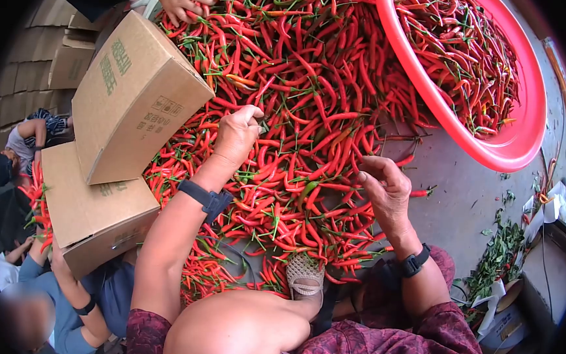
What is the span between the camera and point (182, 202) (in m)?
0.268

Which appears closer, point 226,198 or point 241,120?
point 241,120

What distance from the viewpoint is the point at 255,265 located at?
511mm

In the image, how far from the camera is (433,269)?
0.247 meters

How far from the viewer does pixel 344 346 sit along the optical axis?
0.166 metres

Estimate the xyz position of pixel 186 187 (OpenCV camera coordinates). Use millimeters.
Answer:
(-151, 15, 289)

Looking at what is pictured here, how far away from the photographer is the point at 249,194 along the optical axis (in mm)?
414

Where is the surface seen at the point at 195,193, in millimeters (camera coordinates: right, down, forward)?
(-135, 24, 290)

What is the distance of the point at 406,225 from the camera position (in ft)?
0.894

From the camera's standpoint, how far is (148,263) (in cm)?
21.4

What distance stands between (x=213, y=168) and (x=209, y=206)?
2.35 inches

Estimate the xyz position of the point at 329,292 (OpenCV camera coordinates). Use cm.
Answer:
(12.7, 31.2, 47.1)

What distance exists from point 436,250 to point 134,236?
68.1 cm

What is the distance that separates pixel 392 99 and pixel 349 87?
0.090 m

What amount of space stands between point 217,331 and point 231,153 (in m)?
0.256

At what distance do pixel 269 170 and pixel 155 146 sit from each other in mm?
259

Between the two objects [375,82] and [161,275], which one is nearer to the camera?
[161,275]

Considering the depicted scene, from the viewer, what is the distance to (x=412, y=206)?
38.1 centimetres

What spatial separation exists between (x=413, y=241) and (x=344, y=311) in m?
0.295

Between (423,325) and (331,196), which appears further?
(331,196)

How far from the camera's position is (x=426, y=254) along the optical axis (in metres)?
0.263
